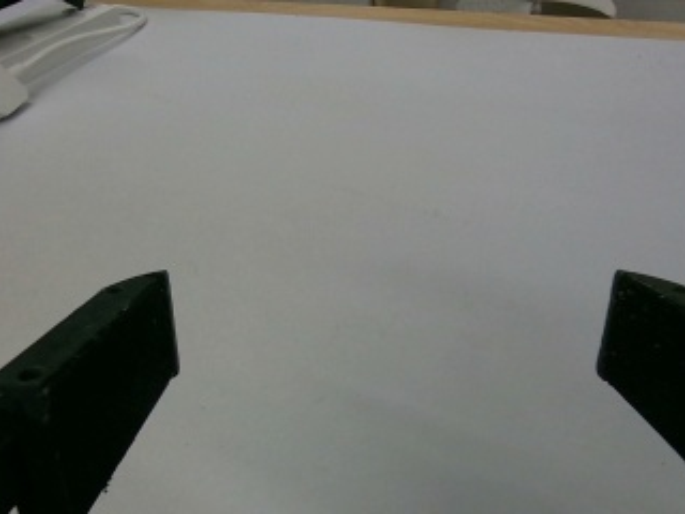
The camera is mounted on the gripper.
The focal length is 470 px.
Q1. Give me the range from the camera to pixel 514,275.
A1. Its depth is about 0.197 meters.

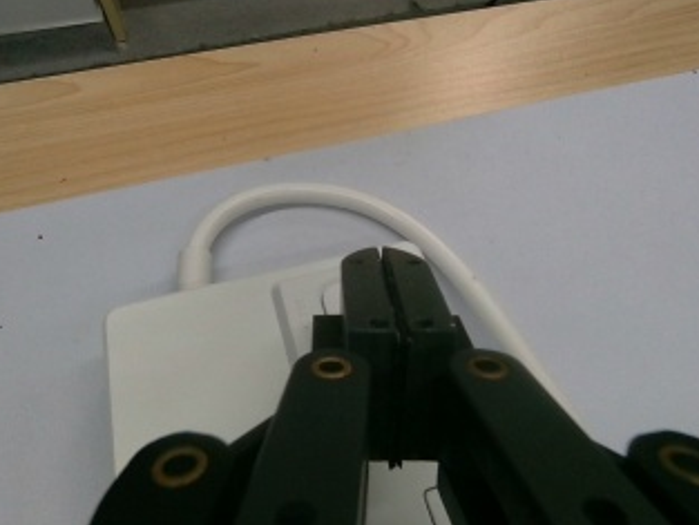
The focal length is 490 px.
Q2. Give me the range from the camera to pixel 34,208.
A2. Its depth is about 0.165 meters.

